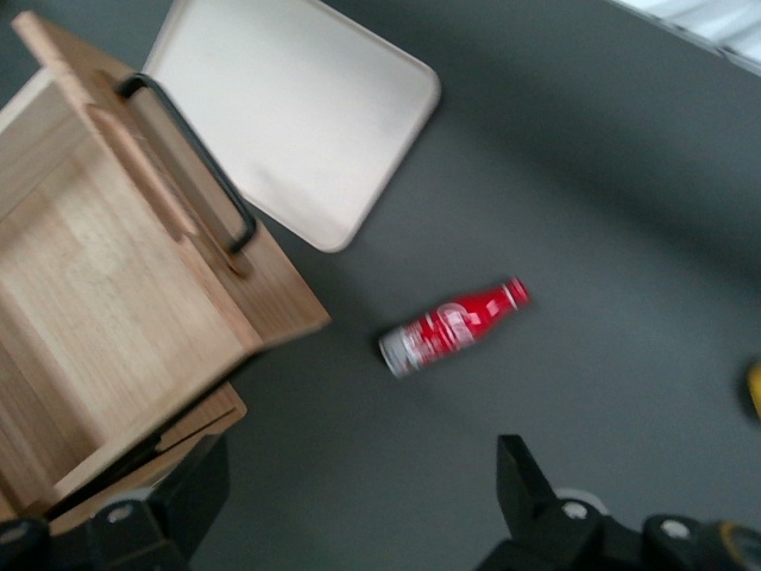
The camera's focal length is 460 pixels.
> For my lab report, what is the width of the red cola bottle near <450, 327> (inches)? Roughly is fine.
2 in
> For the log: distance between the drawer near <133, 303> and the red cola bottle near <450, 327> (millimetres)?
338 mm
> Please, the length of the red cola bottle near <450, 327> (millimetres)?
192 mm
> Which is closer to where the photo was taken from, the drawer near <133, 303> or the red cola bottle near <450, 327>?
The drawer
